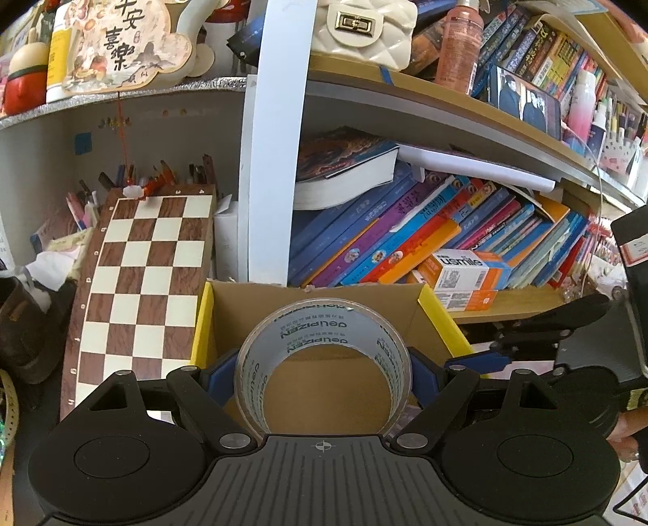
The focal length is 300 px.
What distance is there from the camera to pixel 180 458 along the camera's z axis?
0.166 ft

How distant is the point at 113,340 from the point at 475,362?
1.023ft

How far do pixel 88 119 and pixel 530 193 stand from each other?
2.703ft

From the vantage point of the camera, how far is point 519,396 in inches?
2.71

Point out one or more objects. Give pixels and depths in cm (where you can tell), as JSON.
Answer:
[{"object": "chessboard", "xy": [142, 279], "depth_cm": 26.1}, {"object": "cardboard box", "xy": [365, 302]}]

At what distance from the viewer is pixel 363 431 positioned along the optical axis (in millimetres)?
289

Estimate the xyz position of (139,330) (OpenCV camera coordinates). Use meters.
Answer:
(-0.171, 0.048, 0.239)

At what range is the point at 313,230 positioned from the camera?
0.380 metres

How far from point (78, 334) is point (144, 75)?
0.796 feet

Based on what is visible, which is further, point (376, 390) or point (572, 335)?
point (376, 390)

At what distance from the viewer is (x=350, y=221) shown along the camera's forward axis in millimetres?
382

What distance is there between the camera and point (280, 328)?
0.508 ft

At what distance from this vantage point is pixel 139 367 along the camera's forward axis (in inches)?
8.84

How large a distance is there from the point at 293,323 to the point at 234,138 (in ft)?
1.446

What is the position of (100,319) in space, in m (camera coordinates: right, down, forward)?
(-0.218, 0.039, 0.233)

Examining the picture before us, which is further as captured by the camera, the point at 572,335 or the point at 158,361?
the point at 158,361

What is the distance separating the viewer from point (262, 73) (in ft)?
0.627

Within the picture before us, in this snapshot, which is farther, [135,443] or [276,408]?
[276,408]
